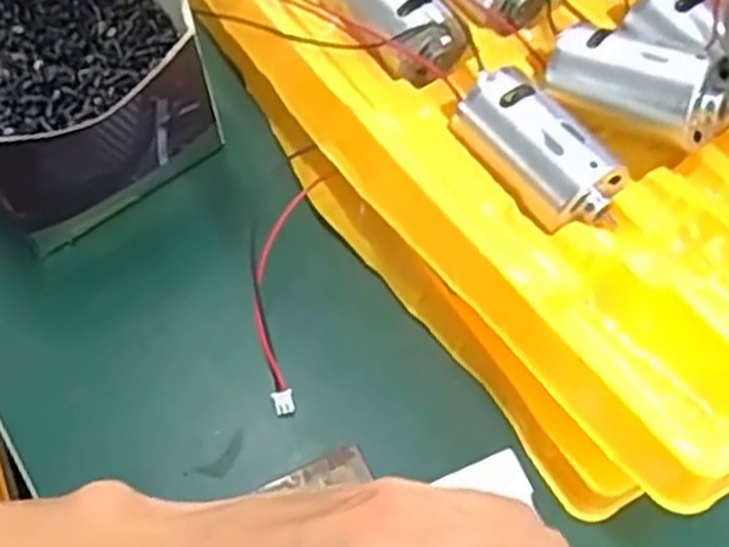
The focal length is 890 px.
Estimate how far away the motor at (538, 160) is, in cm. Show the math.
Edges: (473, 84), (603, 215)
Physical size ≈ 6.5 cm
Apparent size = √((603 - 473)² + (215 - 84)²) = 185 px
Distance = focal length × physical size / apparent size = 890 × 6.5 / 185 = 31.3 cm
